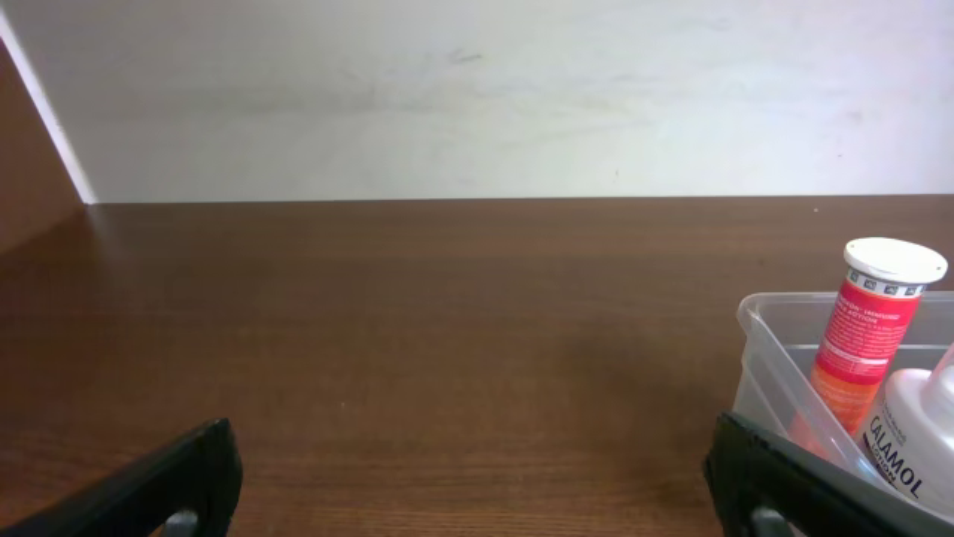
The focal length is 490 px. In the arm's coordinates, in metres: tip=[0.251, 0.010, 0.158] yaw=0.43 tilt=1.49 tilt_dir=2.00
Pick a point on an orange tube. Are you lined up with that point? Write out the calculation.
Orange tube: at (868, 328)
Where the gripper would land if it went straight down: below the picture
Offset right in the picture ≈ 0.176 m
Offset up in the picture ≈ 0.107 m
Picture right, in the arm's axes = (cos(yaw), sin(yaw)) = (cos(0.43), sin(0.43)) = (0.909, 0.417)
Picture up, in the arm's axes = (-sin(yaw), cos(yaw)) = (-0.417, 0.909)
Move = offset right · picture right + offset up · picture up = 0.176 · (0.909, 0.417) + 0.107 · (-0.417, 0.909) = (0.115, 0.171) m
New position = tip + move = (0.251, 0.010) + (0.115, 0.171) = (0.366, 0.181) m
Length of the move = √(0.115² + 0.171²) = 0.206 m
Lined up (within 0.02 m)? 0.206 ≥ 0.02, so no
